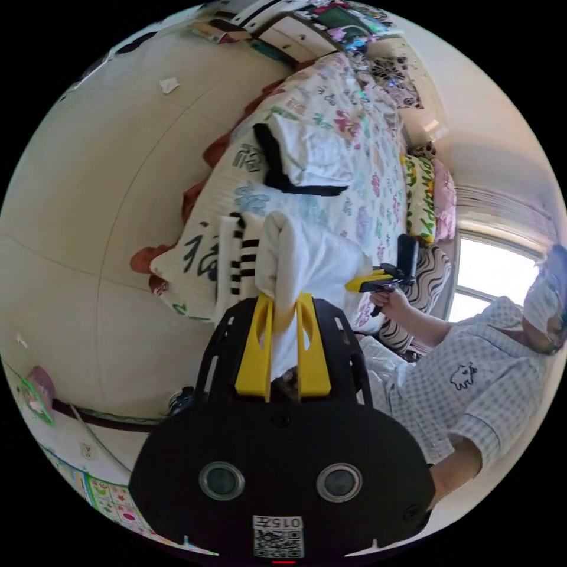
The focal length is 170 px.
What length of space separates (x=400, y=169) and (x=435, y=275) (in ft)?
3.284

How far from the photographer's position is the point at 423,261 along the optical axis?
126.3 cm

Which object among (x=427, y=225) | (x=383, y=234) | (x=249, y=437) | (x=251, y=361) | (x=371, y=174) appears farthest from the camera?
(x=427, y=225)

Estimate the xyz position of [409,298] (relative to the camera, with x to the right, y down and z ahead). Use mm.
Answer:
(1076, 83, 1226)

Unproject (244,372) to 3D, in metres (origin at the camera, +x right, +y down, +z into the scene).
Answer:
(-0.018, 0.037, 0.067)

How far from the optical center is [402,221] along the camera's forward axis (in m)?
1.119

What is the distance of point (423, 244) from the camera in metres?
1.387

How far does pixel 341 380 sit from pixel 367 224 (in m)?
0.744

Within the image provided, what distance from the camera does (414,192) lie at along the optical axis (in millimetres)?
1141

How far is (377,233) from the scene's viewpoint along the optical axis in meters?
0.744

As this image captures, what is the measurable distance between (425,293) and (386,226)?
856mm

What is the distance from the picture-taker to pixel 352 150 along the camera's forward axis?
505 mm

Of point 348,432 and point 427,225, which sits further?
point 427,225

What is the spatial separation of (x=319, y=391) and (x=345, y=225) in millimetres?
575

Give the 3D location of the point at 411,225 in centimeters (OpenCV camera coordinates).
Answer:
(118.5, -59.6, 123.6)

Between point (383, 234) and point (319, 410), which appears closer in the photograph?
point (319, 410)

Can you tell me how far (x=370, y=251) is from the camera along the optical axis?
709 mm

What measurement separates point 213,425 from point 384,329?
61.15 inches

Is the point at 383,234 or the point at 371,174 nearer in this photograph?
the point at 371,174

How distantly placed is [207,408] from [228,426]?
0.011 m

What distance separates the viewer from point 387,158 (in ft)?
2.531

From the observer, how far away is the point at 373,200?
0.667m

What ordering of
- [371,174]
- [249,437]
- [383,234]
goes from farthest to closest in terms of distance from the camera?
[383,234] → [371,174] → [249,437]
